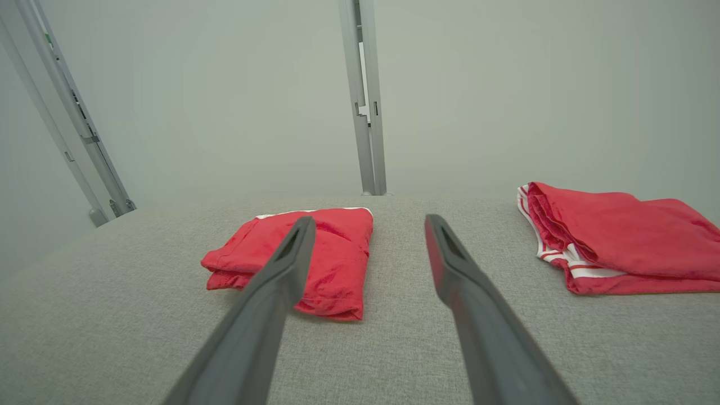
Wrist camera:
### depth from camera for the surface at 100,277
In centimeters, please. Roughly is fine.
37

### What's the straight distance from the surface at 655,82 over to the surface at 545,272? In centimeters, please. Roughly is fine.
63

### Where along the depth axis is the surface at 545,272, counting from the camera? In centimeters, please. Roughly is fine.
29

